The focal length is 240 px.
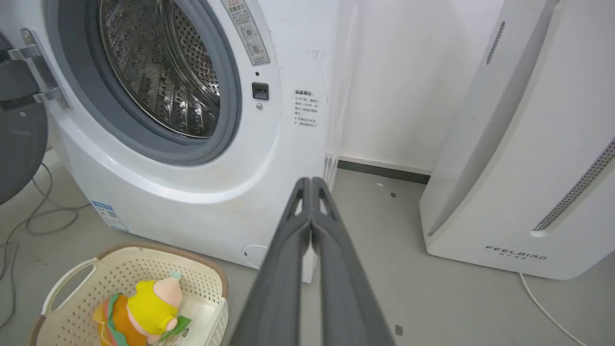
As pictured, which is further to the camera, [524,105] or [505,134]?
[505,134]

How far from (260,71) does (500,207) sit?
555 mm

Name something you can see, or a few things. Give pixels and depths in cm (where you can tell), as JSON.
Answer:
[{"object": "white cord", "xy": [541, 308]}, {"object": "white slanted FEELBIRD appliance", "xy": [519, 168], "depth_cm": 43.3}, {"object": "plush toy", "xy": [144, 310], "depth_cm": 45.2}, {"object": "cream perforated basket", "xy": [72, 307], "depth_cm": 42.3}, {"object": "washing machine", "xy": [192, 207], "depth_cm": 49.2}]

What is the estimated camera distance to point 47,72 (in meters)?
0.396

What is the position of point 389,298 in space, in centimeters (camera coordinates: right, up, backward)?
(20.5, -31.6, -57.7)

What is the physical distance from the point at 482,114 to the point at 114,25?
736 mm

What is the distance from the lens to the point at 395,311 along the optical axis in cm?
55.2

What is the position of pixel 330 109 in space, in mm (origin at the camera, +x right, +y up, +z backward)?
(30, 77, -297)

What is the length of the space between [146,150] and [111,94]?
0.137m

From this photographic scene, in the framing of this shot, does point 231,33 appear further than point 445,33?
No

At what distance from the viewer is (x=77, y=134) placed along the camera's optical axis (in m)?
0.468

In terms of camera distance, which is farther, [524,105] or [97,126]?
[97,126]

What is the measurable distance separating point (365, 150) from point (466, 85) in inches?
14.78

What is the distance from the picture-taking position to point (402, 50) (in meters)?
0.682

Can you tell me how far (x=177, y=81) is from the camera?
630mm

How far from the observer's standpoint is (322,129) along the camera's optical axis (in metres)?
0.313

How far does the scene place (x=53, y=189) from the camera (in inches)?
32.33

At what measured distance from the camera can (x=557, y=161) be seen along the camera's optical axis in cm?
40.5
